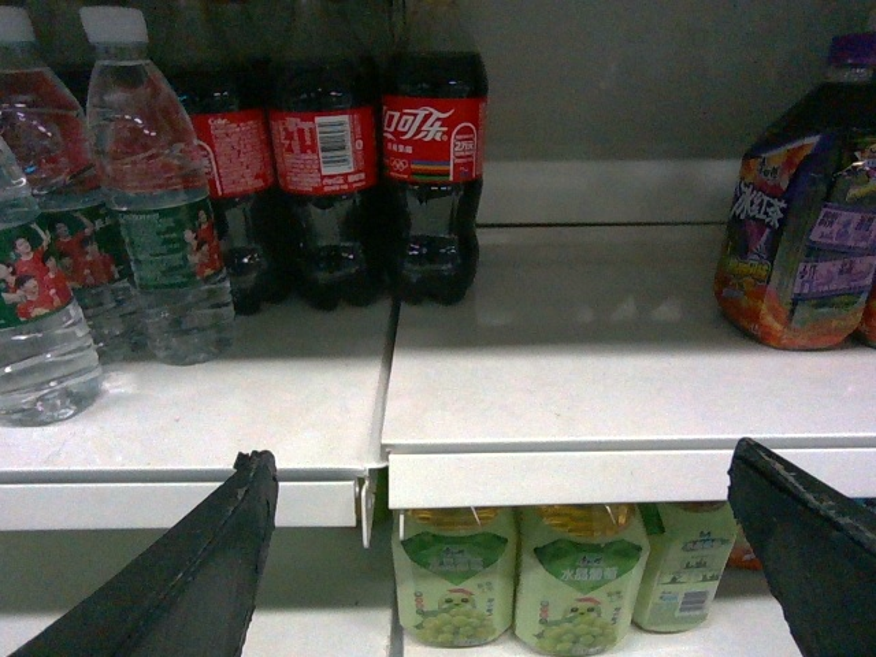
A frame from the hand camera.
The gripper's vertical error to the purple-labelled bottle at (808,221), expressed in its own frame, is 4 centimetres down.
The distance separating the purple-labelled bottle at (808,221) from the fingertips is 35 centimetres.
